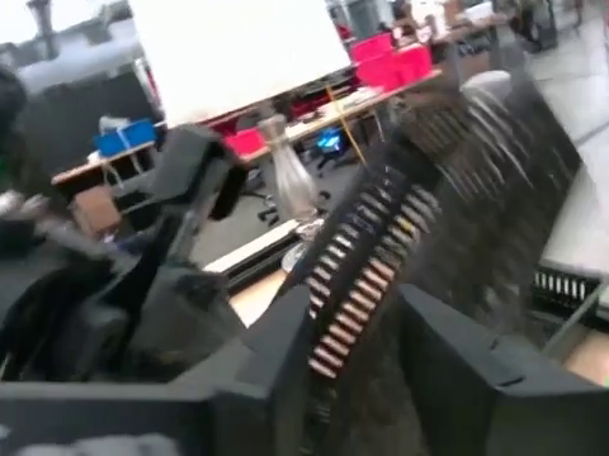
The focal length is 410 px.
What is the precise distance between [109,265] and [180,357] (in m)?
0.048

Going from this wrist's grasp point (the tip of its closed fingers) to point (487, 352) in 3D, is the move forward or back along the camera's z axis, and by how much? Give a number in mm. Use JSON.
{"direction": "back", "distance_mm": 42}

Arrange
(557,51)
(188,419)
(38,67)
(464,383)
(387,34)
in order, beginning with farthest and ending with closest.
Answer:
1. (557,51)
2. (38,67)
3. (387,34)
4. (464,383)
5. (188,419)

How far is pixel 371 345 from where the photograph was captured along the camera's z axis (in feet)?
0.361

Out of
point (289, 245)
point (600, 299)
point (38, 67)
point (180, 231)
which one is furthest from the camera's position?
point (38, 67)

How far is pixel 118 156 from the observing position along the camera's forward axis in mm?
3758

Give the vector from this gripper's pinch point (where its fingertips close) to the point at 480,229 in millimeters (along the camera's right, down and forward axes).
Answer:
(38, -19, 8)

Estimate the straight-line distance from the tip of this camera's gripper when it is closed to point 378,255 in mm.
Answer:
15

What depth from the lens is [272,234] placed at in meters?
0.826

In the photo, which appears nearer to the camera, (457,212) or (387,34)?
(457,212)

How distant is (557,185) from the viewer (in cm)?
12.0

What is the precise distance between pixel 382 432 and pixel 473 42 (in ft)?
12.679

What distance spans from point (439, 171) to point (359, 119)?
362.5cm

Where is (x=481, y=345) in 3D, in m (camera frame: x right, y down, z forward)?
(0.031, 0.020, 0.070)

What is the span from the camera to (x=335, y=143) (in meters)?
3.627

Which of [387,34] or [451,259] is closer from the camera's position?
[451,259]

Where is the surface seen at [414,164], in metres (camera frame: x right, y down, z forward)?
(0.031, -0.018, 0.116)

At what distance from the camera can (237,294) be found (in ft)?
2.200

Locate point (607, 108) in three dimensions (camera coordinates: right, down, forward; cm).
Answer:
(234.9, -93.1, 313.3)

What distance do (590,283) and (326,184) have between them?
3228mm

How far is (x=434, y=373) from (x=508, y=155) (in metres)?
0.070

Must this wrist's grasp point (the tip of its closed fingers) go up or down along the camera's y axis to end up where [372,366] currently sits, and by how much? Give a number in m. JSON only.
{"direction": "down", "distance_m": 0.018}

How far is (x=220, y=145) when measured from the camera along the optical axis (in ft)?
0.545

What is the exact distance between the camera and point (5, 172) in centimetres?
17.8

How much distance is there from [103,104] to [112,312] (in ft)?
13.951

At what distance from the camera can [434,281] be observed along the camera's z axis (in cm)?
11.3
